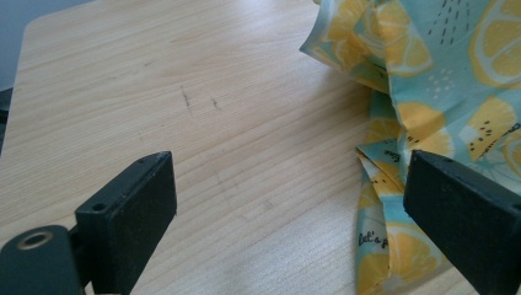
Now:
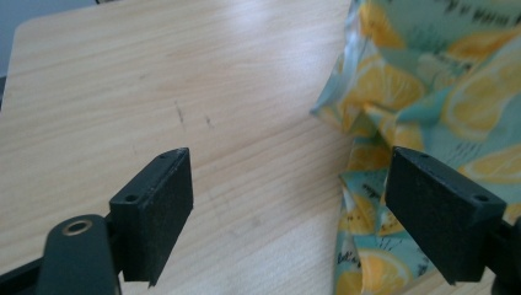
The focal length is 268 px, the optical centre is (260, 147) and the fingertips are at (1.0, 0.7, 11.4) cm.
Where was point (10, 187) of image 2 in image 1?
[18, 178]
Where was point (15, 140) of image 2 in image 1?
[23, 133]
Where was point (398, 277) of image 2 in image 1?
[430, 257]
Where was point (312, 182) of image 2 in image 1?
[329, 161]
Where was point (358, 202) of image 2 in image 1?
[381, 168]
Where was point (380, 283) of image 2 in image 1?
[409, 265]
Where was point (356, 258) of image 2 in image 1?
[381, 237]
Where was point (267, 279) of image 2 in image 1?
[281, 265]
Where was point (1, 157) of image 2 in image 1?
[11, 150]
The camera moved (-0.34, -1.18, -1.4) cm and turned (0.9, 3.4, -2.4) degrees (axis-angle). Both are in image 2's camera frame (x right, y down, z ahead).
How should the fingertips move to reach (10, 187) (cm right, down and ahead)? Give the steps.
Match in image 1: (18, 178)
Lens distortion: small
Corrected for the turn = (18, 178) rotated by (-0.9, -3.4, 2.4) degrees = (-14, 173)
Disparity in x = -14 - 10 = -24 px
Pixels from centre = -14 - 260 = -274 px
Depth = (focal length · move right - pixels from centre · move ahead) / disparity = (268 · (-0.34) - (-274) · (-1.4)) / (-24) = (-91.12 - 383.6) / (-24) = -474.72 / (-24) = 19.8 cm
Right of the camera ≈ -18.7 cm
Down from the camera ≈ 3.0 cm
Offset = (right, down, depth) - fingertips = (-18.7, 3.0, 19.8) - (1.0, 0.7, 11.4) = (-19.7, 2.3, 8.4) cm
Between the fingers? no
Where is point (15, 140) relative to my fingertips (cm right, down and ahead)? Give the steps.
Match in image 1: (23, 133)
Lens distortion: small
Corrected for the turn = (23, 133) rotated by (-0.9, -3.4, 2.4) degrees = (-6, 126)
Disparity in x = -6 - 15 = -21 px
Pixels from centre = -6 - 260 = -266 px
Depth = (focal length · move right - pixels from centre · move ahead) / disparity = (268 · (-0.34) - (-266) · (-1.4)) / (-21) = (-91.12 - 372.4) / (-21) = -463.52 / (-21) = 22.1 cm
Right of the camera ≈ -20.5 cm
Down from the camera ≈ -0.6 cm
Offset = (right, down, depth) - fingertips = (-20.5, -0.6, 22.1) - (1.0, 0.7, 11.4) = (-21.5, -1.3, 10.7) cm
Between the fingers? no
